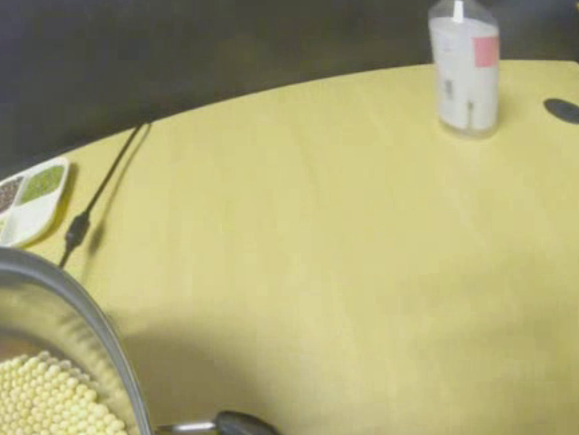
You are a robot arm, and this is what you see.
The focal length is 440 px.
Input: Judging from the image, how far is pixel column 7, row 117 from the white bottle @ column 466, row 54 in centimeters? No need to be exact. Don't use digits.
Output: fifty-three centimetres
Input: Is pixel column 480, row 427 at a shallower depth than the white bottle @ column 466, row 54?
Output: yes
Input: Estimate the distance that separates pixel column 439, row 264 and pixel column 356, row 403. (in centimeters) No need to be exact. Don't use digits.
Output: thirteen centimetres
Input: how much deeper in the frame is pixel column 7, row 117 than pixel column 115, row 419
(in centimeters) No need to be exact. Don't use digits.
Output: thirty centimetres
Input: What distance is pixel column 519, row 133 from the camera at in centimeters? No need to be exact. Don't use digits.
Output: forty centimetres
Input: distance from camera to pixel column 439, row 264 in centimeters? No need to be exact. Don't use digits.
Output: thirty-one centimetres
Input: Depth estimate for pixel column 356, row 403, please. (in centimeters) No need to be exact. Don't use digits.
Output: twenty-four centimetres
